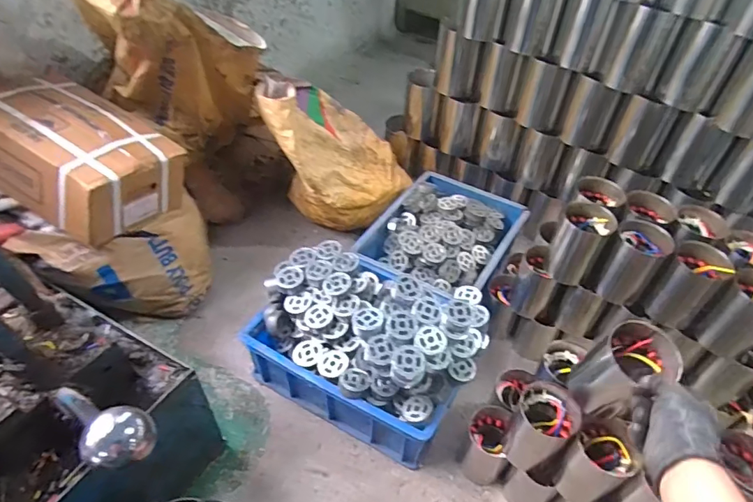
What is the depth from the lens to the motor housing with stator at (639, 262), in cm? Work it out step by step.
Edges: (652, 223), (618, 305)
Real size across the line of sight ~ 16.4 cm
Size in pixels = sqrt((652 - 618)**2 + (305 - 223)**2) = 89 px
Focal length ~ 480 px
Depth = focal length * real size / size in pixels = 480 * 16.4 / 89 = 88.4 cm
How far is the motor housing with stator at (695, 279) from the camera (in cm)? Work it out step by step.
Edges: (647, 317), (718, 248)
Real size across the line of sight ~ 17.9 cm
Size in pixels = sqrt((718 - 647)**2 + (317 - 248)**2) = 99 px
Depth = focal length * real size / size in pixels = 480 * 17.9 / 99 = 86.8 cm
